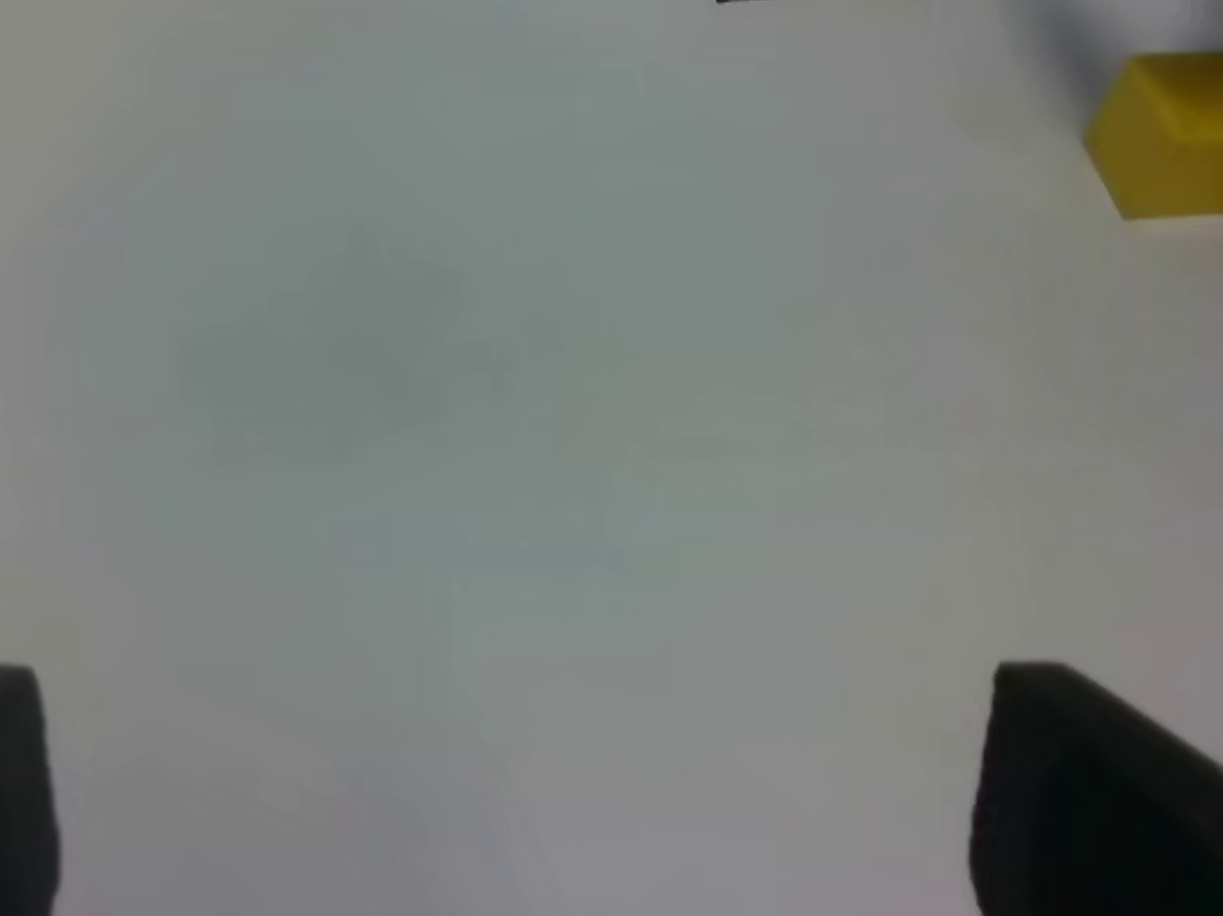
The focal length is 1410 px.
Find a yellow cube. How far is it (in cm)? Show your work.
Pixel: (1159, 126)
Endpoints: (1154, 56), (1154, 217)
Apparent size = 217 − 56 = 161 px
True size ≈ 5.0 cm
Depth = focal length × true size ÷ apparent size = 1410 × 5.0 ÷ 161 = 43.8 cm
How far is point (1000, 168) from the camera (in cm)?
46.1
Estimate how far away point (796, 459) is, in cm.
39.5
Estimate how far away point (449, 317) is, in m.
0.421
